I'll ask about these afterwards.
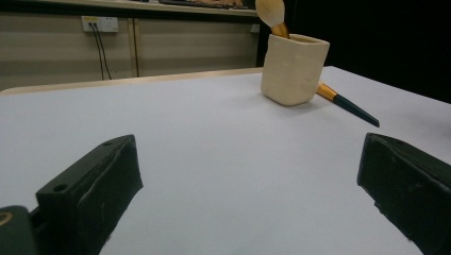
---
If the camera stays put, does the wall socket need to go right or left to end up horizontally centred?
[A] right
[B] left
[A]
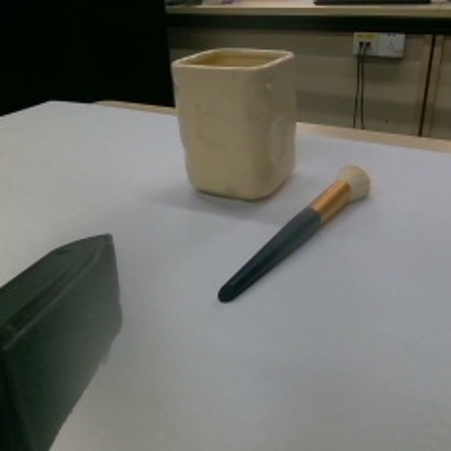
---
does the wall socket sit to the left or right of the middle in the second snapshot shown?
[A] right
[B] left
[A]
